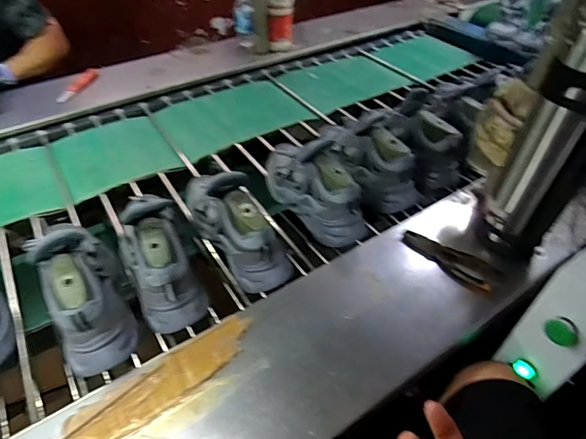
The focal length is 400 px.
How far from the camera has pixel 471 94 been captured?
0.99m

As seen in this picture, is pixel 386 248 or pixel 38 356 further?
pixel 38 356

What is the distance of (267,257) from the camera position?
0.67m

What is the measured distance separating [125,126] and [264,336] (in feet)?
2.52

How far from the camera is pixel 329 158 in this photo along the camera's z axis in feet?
2.50

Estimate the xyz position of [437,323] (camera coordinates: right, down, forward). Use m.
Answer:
(0.244, 0.176, 0.675)

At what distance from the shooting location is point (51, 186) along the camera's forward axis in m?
0.94

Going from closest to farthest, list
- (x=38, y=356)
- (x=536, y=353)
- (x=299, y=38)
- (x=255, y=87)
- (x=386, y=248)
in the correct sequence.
(x=536, y=353)
(x=386, y=248)
(x=38, y=356)
(x=255, y=87)
(x=299, y=38)

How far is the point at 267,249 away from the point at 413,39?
4.410ft

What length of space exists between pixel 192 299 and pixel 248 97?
0.78 meters

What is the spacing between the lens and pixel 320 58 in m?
1.47

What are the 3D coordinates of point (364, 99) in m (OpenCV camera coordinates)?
(0.219, -0.366, 1.224)

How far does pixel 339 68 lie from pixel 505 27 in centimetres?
62.9

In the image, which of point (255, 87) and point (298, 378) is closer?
point (298, 378)

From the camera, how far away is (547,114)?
57.0 cm

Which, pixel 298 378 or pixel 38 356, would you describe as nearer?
pixel 298 378

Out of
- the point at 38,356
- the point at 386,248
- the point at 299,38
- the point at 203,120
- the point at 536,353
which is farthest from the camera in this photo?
the point at 299,38

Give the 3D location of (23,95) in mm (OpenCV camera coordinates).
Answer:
(-790, -365, 1175)

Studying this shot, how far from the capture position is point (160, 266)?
0.59 meters

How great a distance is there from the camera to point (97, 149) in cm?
102.3

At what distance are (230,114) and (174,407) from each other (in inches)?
32.99

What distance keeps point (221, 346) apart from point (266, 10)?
1.12 m

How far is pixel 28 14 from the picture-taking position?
129.2cm
